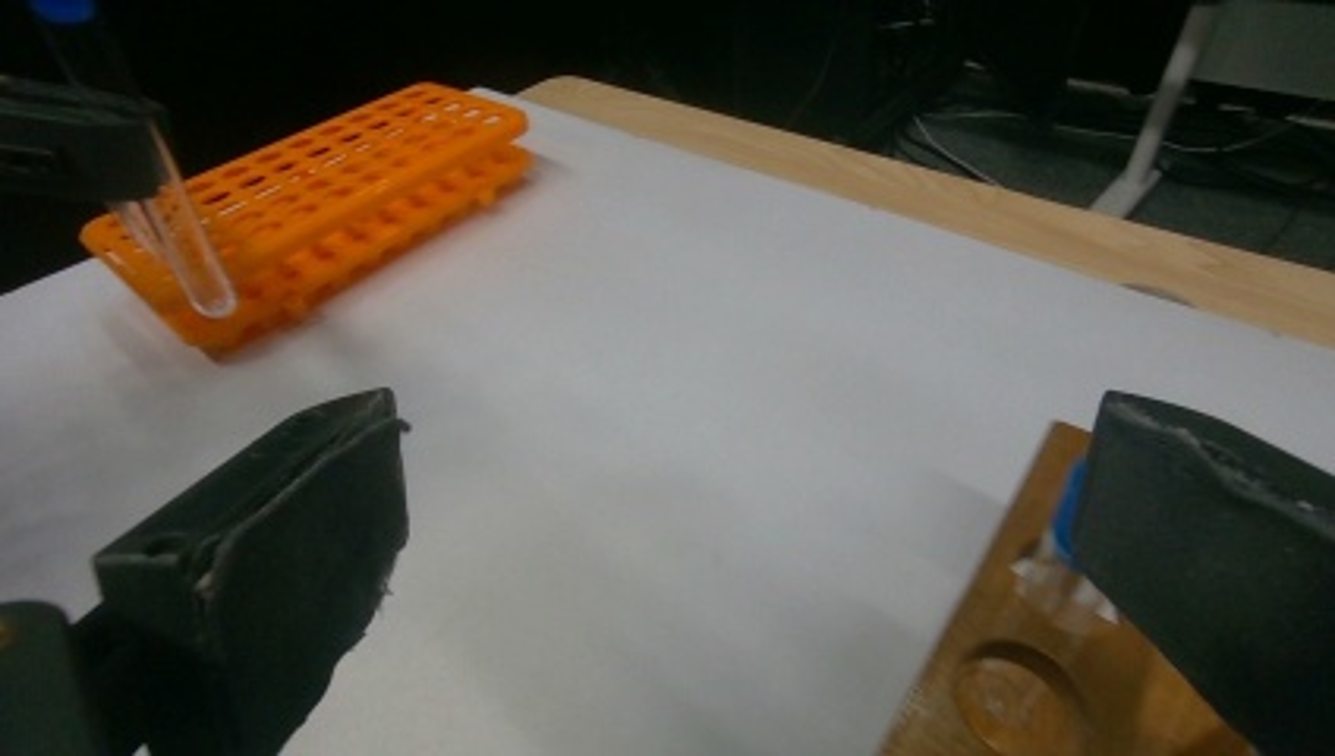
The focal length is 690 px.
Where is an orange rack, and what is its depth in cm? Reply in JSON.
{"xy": [316, 206], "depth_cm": 38.1}
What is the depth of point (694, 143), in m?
0.533
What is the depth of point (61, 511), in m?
0.297
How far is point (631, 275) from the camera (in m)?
0.385
